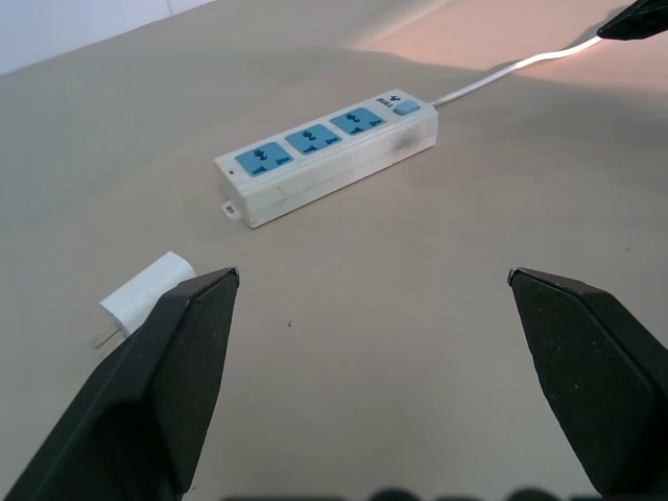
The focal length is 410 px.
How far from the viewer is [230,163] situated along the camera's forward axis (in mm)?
295

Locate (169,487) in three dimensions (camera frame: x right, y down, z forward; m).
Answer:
(-0.028, 0.040, 0.068)

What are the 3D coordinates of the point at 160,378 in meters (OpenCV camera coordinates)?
(-0.026, 0.019, 0.061)

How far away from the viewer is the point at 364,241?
278mm

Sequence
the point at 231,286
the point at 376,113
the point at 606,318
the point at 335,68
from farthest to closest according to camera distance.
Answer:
the point at 335,68 → the point at 376,113 → the point at 231,286 → the point at 606,318

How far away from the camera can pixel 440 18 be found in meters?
0.572

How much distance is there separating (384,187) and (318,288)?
0.110 m

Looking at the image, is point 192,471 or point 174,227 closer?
point 192,471

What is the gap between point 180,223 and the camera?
1.005 ft

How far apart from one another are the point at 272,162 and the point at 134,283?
4.92 inches

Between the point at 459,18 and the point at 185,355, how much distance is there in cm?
63.7

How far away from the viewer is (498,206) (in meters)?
0.292

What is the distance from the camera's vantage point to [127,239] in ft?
0.978

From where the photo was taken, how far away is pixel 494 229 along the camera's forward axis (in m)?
0.276

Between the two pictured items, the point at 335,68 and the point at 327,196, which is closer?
the point at 327,196

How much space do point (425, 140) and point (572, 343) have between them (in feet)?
0.947

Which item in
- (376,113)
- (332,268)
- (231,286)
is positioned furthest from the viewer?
(376,113)

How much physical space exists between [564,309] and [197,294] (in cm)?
7.1

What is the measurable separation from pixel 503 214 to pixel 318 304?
0.145 meters

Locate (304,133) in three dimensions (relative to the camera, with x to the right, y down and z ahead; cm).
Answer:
(-2.3, -9.0, 31.2)

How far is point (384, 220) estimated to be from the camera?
0.292 metres

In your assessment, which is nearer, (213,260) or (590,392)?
(590,392)

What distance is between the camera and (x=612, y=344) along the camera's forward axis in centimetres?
6.5
